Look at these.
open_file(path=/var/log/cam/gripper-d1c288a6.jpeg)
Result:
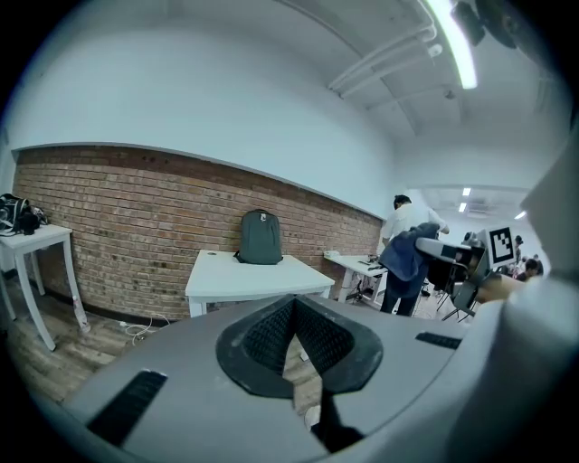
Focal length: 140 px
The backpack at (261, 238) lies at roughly 0.913m from the camera.
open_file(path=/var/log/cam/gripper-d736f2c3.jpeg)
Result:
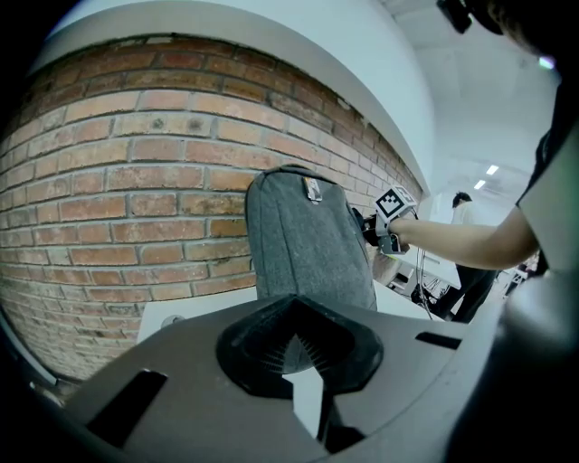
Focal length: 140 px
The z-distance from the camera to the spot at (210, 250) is 0.316m.
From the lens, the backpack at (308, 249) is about 0.230m away.
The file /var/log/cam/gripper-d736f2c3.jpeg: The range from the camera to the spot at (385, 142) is 0.610m.
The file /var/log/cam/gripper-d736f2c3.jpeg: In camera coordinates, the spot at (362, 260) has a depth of 0.260m.
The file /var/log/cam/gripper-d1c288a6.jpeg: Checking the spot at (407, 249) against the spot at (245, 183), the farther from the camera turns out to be the spot at (245, 183).
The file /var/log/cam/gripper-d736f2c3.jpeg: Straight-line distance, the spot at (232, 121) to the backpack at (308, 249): 0.331m.
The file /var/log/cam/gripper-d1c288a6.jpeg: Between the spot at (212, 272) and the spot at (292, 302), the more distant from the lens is the spot at (212, 272).
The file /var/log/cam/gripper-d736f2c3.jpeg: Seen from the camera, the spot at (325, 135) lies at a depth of 0.396m.
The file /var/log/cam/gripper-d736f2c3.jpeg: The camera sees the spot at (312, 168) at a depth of 0.411m.
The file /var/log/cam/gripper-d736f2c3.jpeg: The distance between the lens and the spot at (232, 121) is 0.252m.
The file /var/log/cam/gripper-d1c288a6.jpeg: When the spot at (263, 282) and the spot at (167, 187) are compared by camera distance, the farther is the spot at (167, 187).
